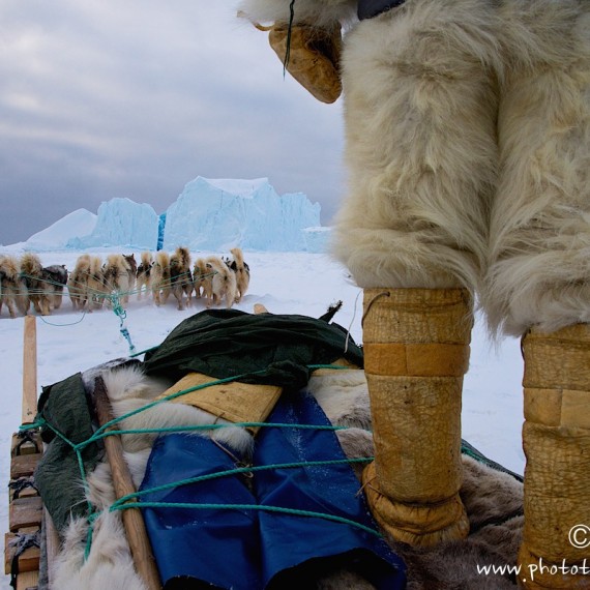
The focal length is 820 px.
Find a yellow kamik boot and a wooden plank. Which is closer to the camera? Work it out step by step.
Yellow kamik boot: pixel (417, 409), depth ≈ 127.0 cm
Wooden plank: pixel (29, 371), depth ≈ 229.2 cm
Comparison: 127.0 < 229.2
Answer: yellow kamik boot
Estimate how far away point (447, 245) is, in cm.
125.6
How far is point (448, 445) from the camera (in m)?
1.305
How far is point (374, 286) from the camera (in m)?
1.300
